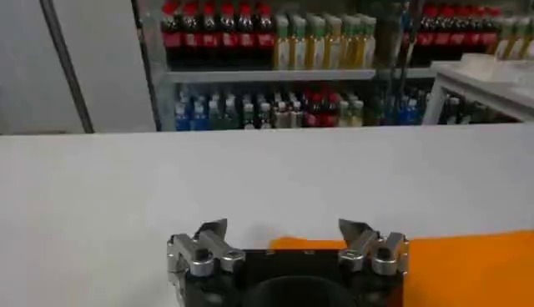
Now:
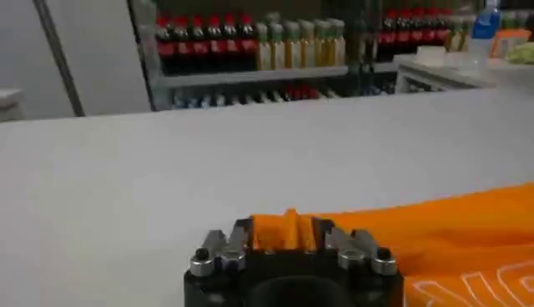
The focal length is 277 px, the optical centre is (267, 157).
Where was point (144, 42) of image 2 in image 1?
[147, 31]
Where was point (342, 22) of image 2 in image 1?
[374, 20]
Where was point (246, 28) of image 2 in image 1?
[264, 21]
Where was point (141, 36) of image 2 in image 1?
[144, 25]
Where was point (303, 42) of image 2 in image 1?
[327, 39]
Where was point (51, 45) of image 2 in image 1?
[49, 27]
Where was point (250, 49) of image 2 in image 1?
[267, 44]
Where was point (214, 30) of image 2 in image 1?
[228, 21]
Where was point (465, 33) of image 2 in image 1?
[514, 38]
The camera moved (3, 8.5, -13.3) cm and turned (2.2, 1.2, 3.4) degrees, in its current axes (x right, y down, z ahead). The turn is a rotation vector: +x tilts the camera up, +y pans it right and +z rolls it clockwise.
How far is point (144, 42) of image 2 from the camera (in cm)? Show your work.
In image 1: (147, 31)
Lens distortion: small
Corrected for the turn = (147, 31) rotated by (-2.2, -1.2, -3.4) degrees = (135, 50)
Parallax in x = 135 - 144 = -9 px, too small to triangulate
Depth ~ 111.4 cm
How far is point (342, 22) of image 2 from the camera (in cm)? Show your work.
In image 1: (374, 20)
Lens distortion: small
Corrected for the turn = (374, 20) rotated by (-2.2, -1.2, -3.4) degrees = (358, 28)
Parallax in x = 358 - 342 = 16 px
Pixels from centre = 358 - 267 = 91 px
Depth = (focal length * move right - pixels from centre * move ahead) / parallax = (277 * 3 - 91 * (-13.3)) / 16 = (831 - (-1210.3)) / 16 = 2041.3 / 16 = 127.6 cm
